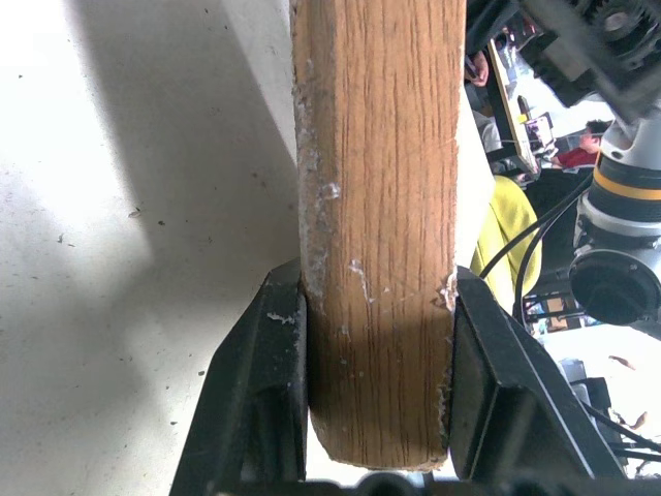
greater camera distance (the spot at 335,371, the spot at 185,133): the spot at 185,133
closer to viewer the spot at 220,253 vs the light-wood rail at 377,228: the light-wood rail at 377,228
depth to the spot at 153,456: 9.3 centimeters
the spot at 388,144 depth estimate: 6.4 centimeters
the spot at 370,158 distance from lens: 6.4 centimeters
depth reading for the spot at 400,296: 6.6 centimeters
